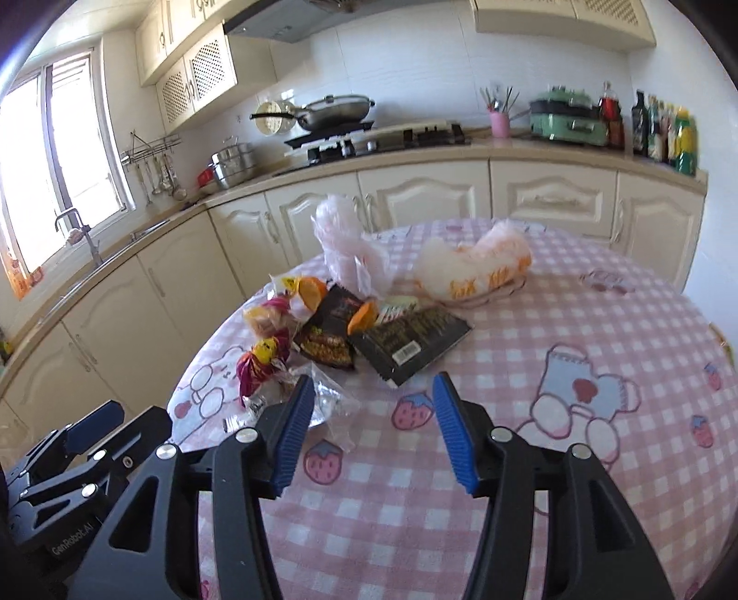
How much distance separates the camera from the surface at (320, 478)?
14.9 cm
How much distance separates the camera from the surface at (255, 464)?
6.8 cm
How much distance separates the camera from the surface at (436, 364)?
20.7 cm
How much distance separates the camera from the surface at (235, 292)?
138.4 cm
